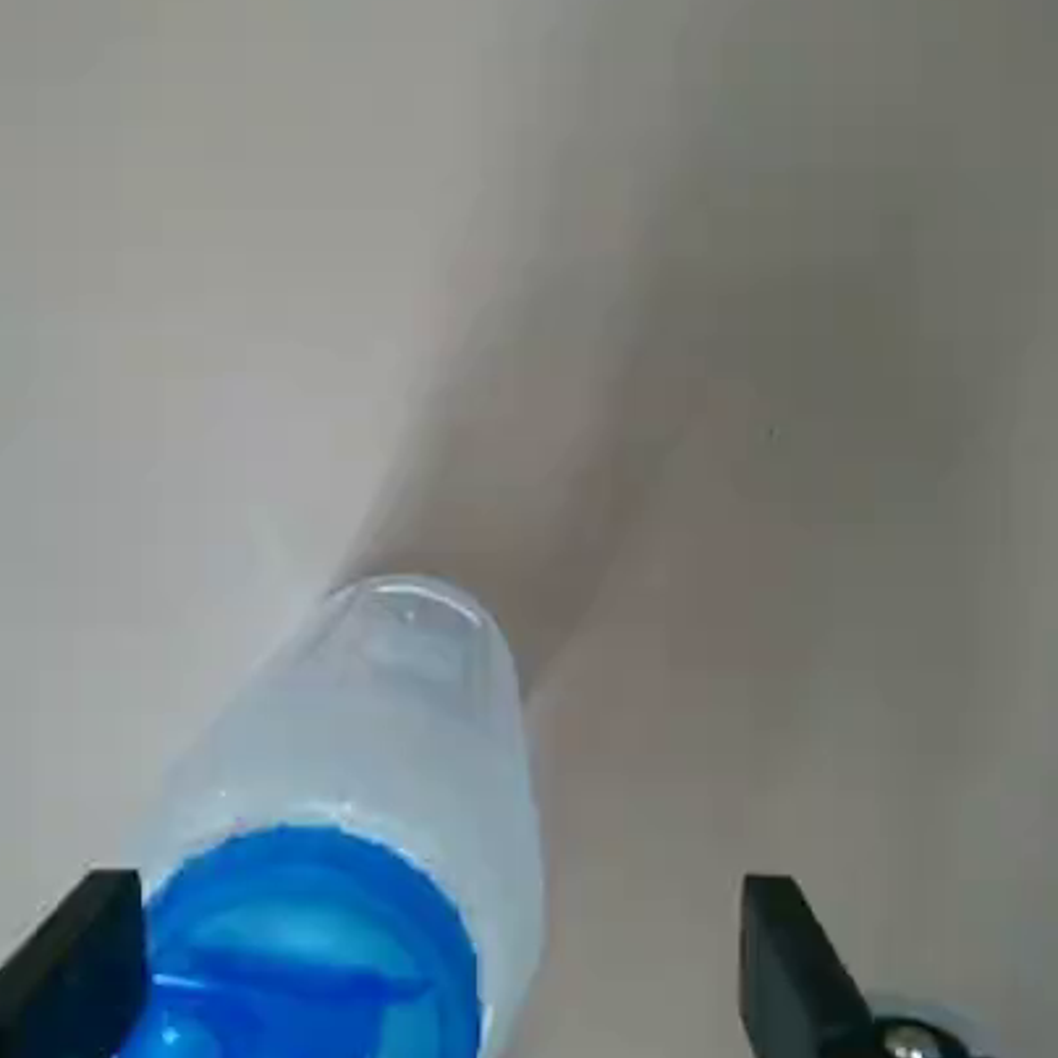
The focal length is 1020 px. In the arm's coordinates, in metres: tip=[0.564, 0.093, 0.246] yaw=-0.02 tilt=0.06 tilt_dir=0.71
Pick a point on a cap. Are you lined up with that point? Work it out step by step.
Cap: pixel (289, 1012)
Spot straight below the gripper: (454, 800)
Error right in the picture ≈ -0.025 m
Error up in the picture ≈ -0.017 m
Picture right, in the arm's axes = (cos(yaw), sin(yaw)) = (cos(-0.02), sin(-0.02)) = (1.000, -0.020)
Picture up, in the arm's axes = (-sin(yaw), cos(yaw)) = (0.020, 1.000)
Move = error right × picture right + error up × picture up = -0.025 × (1.000, -0.020) + (-0.017) × (0.020, 1.000) = (-0.025, -0.017) m
New position = tip + move = (0.564, 0.093) + (-0.025, -0.017) = (0.539, 0.076) m
Distance to move = √((-0.025)² + (-0.017)²) = 0.030 m
Lined up (within 0.02 m)? 0.030 ≥ 0.02, so no
